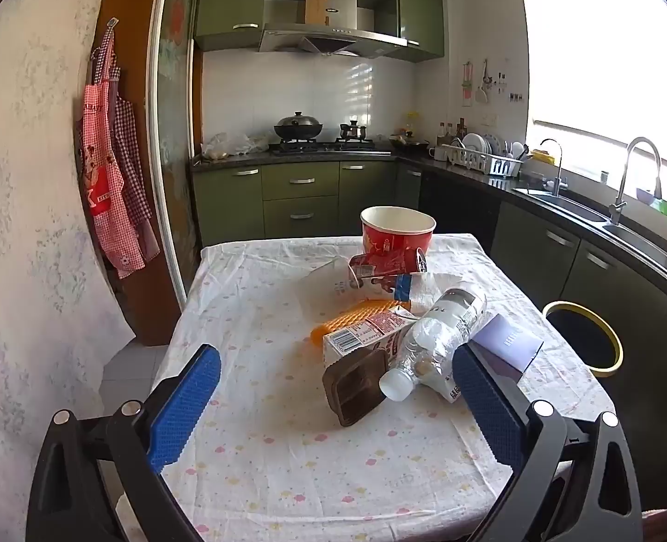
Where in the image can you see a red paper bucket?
(397,233)

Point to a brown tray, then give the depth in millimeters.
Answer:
(356,390), 248 millimeters

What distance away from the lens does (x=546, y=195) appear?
1029 millimetres

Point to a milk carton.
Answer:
[362,335]

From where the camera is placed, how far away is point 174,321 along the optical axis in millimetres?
1171

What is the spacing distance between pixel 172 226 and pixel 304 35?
4.545 feet

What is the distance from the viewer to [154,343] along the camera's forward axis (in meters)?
1.21

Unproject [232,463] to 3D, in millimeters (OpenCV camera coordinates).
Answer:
(-93, 178, 208)

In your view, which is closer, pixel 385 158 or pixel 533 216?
pixel 533 216

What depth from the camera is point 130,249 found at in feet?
2.94

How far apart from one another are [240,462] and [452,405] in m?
0.23

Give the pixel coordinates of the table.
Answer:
[252, 483]

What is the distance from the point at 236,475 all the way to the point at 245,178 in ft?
5.06

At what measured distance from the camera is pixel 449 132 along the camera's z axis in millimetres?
1755

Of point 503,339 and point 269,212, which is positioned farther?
point 269,212

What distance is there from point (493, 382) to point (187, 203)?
5.215ft

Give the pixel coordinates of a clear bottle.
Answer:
(432, 340)

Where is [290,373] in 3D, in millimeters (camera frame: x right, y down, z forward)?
(-50, 119, 313)

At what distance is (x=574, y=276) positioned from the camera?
0.70m

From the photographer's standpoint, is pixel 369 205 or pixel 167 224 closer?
pixel 167 224

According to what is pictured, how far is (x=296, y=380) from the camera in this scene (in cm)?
30.5

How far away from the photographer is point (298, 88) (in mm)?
1757
